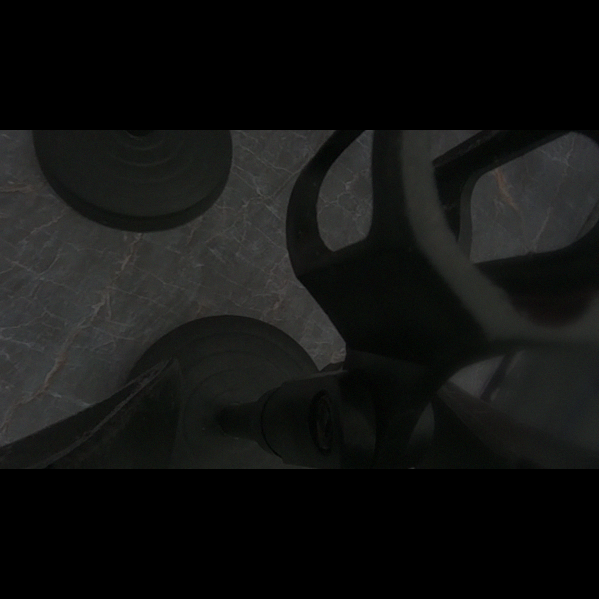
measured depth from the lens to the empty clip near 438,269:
1.9 inches
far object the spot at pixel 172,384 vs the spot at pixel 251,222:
The spot at pixel 251,222
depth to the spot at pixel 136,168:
10.1 inches
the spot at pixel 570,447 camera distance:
3.2 inches
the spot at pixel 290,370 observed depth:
10.1 inches
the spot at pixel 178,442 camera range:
8.9 inches
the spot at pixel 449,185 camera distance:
3.7 inches
